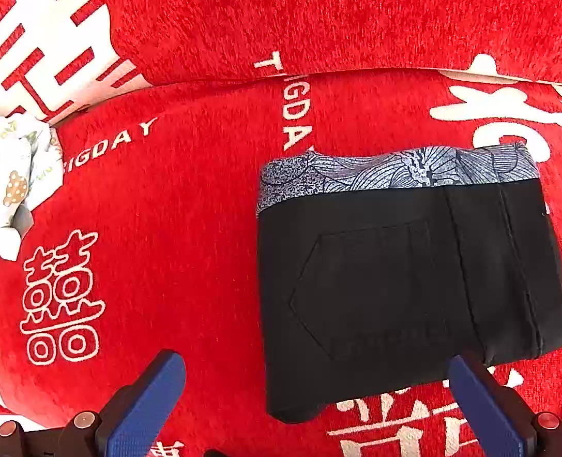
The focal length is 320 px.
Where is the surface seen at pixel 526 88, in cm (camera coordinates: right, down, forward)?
(34.2, -21.2, 32.2)

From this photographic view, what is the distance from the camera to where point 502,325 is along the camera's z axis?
197mm

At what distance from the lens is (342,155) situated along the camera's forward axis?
1.108ft

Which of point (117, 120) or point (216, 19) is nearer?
point (216, 19)

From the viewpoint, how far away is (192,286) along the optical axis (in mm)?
332

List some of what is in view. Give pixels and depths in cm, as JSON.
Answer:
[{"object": "black pants", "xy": [407, 285], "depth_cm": 22.7}, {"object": "red back cushion", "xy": [340, 0], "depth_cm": 25.8}]

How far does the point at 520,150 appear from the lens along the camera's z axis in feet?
0.719

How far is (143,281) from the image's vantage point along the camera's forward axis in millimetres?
344

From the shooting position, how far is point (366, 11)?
0.264m

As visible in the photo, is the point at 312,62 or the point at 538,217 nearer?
the point at 538,217

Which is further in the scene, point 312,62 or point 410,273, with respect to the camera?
point 312,62

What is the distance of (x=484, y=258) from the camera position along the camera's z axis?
0.218 meters

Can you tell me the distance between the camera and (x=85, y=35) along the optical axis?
0.292 m

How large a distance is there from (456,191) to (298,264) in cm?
14.6

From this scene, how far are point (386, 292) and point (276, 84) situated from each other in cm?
29.9

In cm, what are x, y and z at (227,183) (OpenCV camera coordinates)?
(-6.1, -5.1, 35.6)

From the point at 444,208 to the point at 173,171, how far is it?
0.307 metres

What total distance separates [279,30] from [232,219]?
0.217m
